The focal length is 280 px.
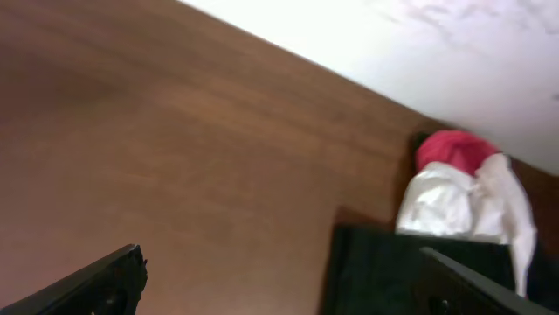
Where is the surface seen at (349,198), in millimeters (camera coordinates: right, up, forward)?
(95, -54, 370)

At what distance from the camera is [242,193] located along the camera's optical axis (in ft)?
1.07

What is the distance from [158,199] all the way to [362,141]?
0.28 metres

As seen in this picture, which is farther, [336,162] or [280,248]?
[336,162]

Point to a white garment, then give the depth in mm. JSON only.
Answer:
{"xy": [445, 203], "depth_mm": 370}

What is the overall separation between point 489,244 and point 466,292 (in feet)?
1.22

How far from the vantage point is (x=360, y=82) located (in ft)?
1.44

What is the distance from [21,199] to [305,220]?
283mm

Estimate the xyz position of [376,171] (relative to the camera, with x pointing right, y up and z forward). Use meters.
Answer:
(0.140, -0.022, 0.398)

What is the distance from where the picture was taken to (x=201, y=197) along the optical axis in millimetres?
310

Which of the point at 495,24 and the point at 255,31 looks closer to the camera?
the point at 495,24

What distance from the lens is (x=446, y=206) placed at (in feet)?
1.21

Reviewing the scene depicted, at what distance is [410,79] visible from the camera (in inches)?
16.04

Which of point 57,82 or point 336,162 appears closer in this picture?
point 57,82

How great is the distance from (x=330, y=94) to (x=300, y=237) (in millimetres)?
208

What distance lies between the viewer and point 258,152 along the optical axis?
348 mm

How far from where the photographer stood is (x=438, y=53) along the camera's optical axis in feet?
1.17

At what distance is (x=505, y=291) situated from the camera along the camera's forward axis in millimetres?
64
